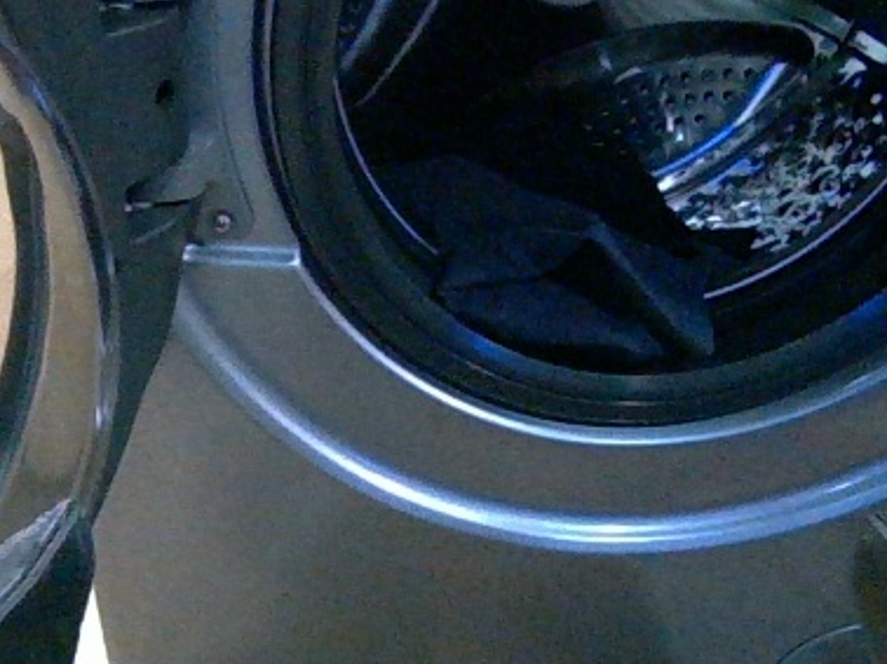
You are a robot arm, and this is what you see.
Input: Estimate how far the clothes at x=564, y=270 sits to the left or right of the gripper tips. Roughly is fine. Use a full sentence.
Output: Centering the tool tip on the clothes at x=564, y=270 calls for a sideways translation of 9cm to the right.
Input: Moving forward 20cm along where it's aimed, does the hand stay short of the clothes at x=564, y=270?
Output: Yes
